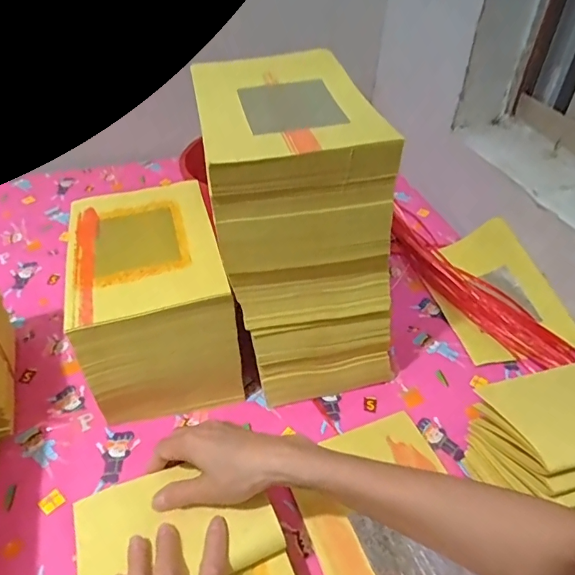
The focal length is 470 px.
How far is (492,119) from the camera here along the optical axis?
0.862 m

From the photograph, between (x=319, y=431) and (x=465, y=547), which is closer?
(x=465, y=547)

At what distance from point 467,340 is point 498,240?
0.158 m

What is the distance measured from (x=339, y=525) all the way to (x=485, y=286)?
1.366 ft

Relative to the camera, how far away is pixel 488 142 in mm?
794

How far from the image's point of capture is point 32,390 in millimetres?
572

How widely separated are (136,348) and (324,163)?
26.3 centimetres

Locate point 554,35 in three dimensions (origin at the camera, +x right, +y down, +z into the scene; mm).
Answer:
(462, -436, 816)

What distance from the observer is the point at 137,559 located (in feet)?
1.230

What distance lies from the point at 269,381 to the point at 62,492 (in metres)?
0.240

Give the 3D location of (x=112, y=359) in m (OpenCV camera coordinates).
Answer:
(-0.177, 0.073, 0.475)

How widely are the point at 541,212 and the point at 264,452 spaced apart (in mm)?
546

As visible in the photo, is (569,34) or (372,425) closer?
(372,425)

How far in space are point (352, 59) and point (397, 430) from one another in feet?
3.260

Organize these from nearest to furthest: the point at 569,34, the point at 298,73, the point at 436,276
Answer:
1. the point at 298,73
2. the point at 436,276
3. the point at 569,34

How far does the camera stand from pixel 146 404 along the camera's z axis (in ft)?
1.718

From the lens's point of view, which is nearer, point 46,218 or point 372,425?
point 372,425

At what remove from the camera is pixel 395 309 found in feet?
2.274

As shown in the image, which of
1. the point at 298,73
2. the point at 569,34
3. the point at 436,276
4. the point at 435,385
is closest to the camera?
the point at 298,73

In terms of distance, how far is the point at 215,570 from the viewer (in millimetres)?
360

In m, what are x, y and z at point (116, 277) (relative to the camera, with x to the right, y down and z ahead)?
(-0.176, -0.011, 0.485)

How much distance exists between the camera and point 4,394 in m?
0.523

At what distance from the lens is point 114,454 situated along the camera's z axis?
514 mm
